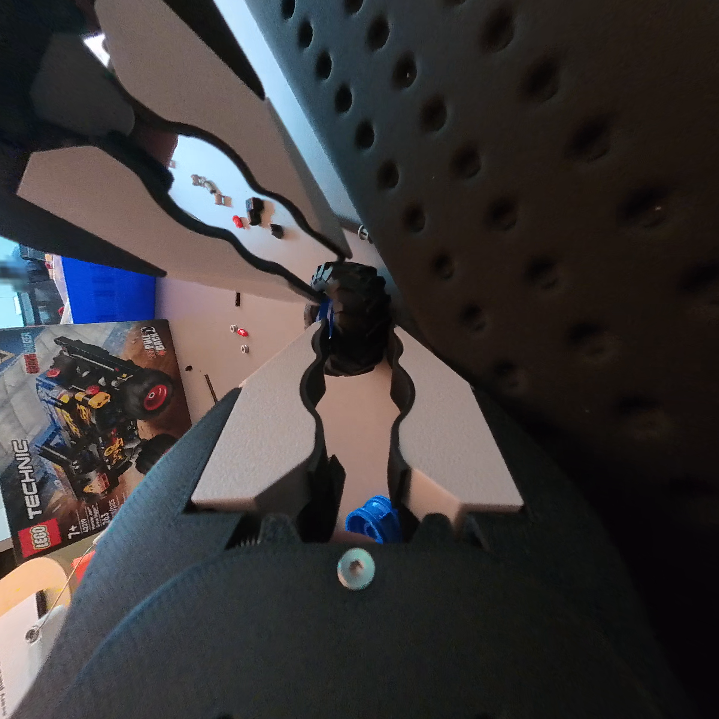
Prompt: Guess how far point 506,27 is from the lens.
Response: Approx. 83 mm.

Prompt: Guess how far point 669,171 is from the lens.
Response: Approx. 67 mm.

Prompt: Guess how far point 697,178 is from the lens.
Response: Approx. 64 mm.

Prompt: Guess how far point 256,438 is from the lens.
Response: Approx. 77 mm.

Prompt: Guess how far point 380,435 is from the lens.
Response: Approx. 173 mm.

